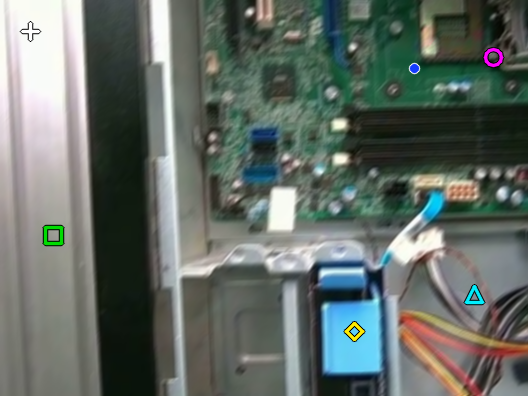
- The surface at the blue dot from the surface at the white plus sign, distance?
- Around 26.0 cm, point to point.
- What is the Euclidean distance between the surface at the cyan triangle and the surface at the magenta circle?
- Close to 15.3 cm.
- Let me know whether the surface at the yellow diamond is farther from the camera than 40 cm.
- no
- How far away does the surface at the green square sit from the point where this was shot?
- Its depth is about 35.4 cm.
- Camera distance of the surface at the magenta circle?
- Looks like 30.8 cm.
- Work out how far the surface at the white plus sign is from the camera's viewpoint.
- Around 36.4 cm.
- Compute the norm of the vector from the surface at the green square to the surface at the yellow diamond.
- They're about 25.3 cm apart.
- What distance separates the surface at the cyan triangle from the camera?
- That's 31.5 cm.
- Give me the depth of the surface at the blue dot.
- About 31.5 cm from the camera.
